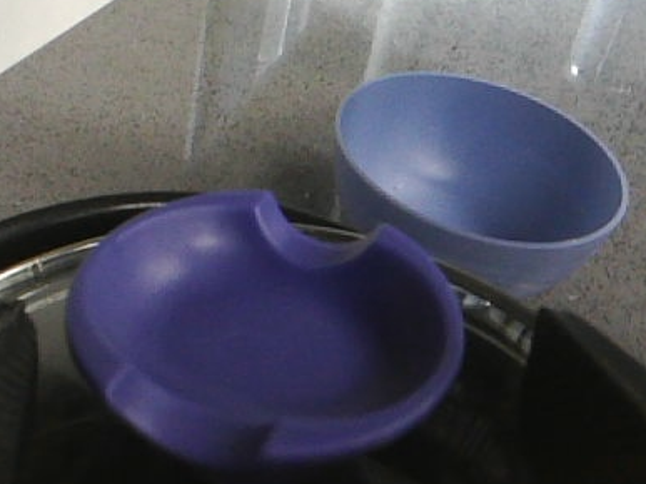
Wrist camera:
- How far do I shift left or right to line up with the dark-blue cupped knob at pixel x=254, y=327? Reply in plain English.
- The side-to-side move that centers the gripper on the dark-blue cupped knob at pixel x=254, y=327 is 5 millimeters to the left.
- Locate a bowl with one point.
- x=489, y=171
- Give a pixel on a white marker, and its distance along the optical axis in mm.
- I can't tell, because I don't see any white marker.
